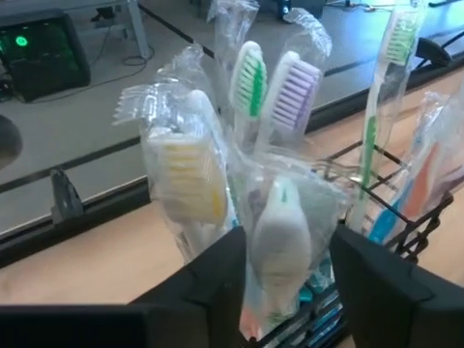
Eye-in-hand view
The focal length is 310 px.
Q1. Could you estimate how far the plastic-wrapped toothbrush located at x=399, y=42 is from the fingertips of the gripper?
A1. 5.7 inches

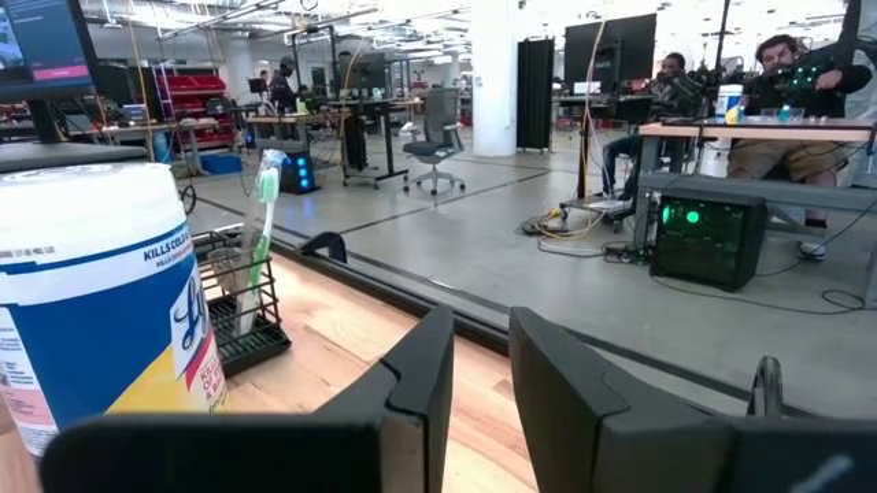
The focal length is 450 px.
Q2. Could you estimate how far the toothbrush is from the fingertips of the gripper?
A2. 13.3 inches

